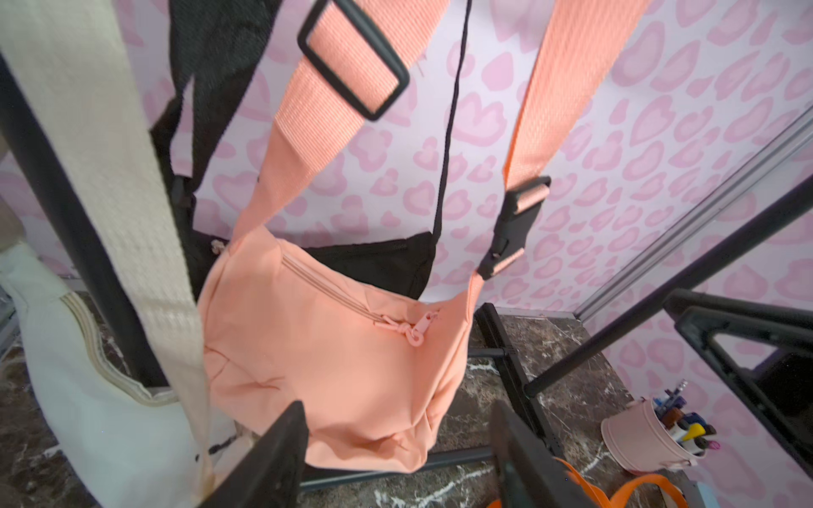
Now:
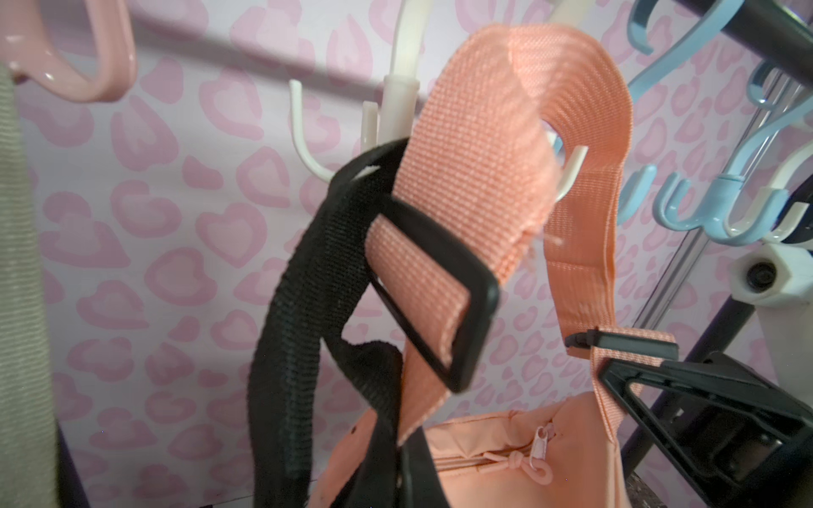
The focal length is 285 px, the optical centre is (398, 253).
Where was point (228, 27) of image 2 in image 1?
out of view
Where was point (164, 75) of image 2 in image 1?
out of view
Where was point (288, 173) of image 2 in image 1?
out of view
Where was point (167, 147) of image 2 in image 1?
out of view
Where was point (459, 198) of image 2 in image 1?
moved
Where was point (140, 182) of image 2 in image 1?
out of view
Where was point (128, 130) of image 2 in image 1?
out of view
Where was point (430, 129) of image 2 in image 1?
moved
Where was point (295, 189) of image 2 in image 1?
out of view
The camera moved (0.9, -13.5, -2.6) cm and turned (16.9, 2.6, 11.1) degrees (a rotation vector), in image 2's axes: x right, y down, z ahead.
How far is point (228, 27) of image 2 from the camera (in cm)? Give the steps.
Match in image 1: out of view, so can't triangulate
Depth ≈ 26.9 cm
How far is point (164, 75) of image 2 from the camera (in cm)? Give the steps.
Match in image 1: out of view, so can't triangulate
Depth ≈ 26.6 cm
